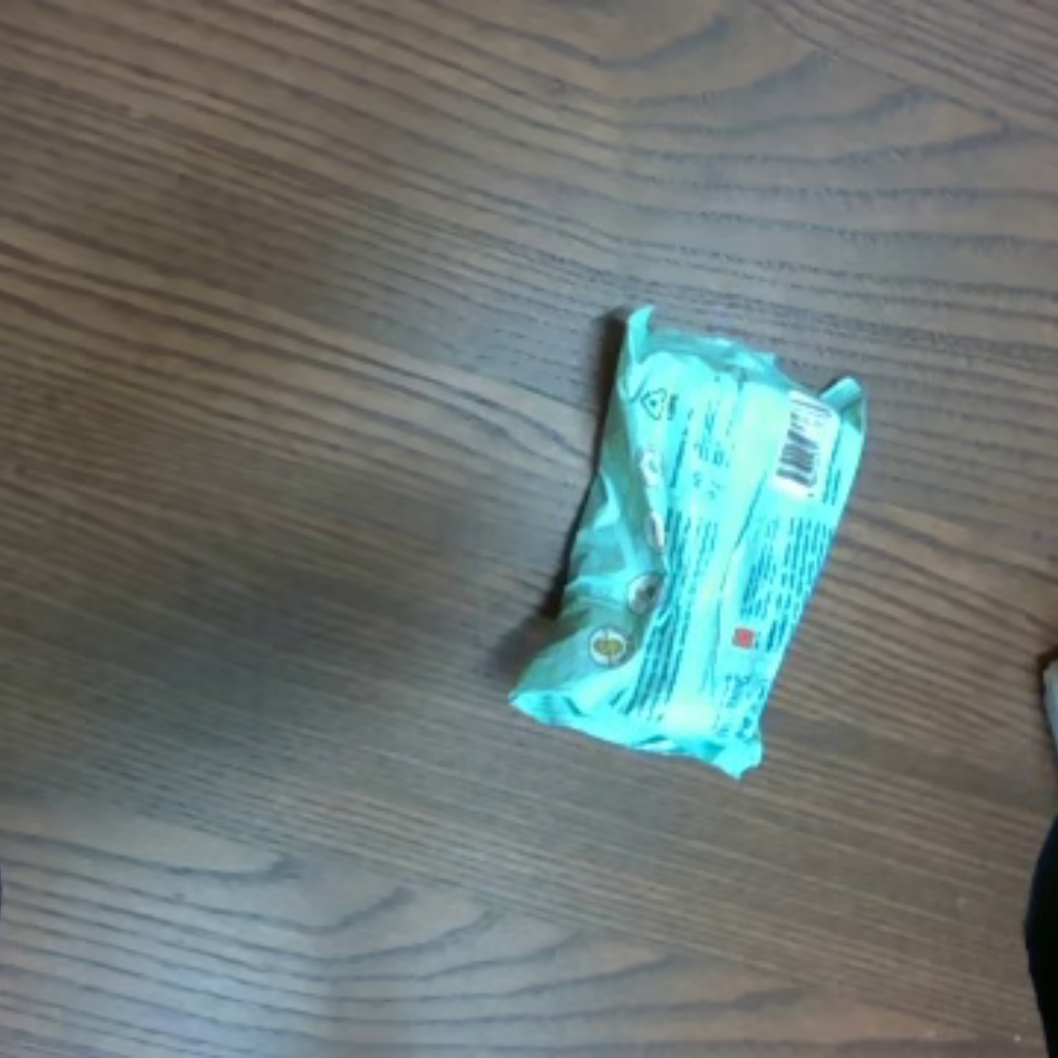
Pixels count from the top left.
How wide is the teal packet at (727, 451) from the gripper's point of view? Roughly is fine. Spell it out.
sixty-eight millimetres
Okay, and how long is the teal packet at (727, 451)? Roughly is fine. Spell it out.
one hundred nineteen millimetres
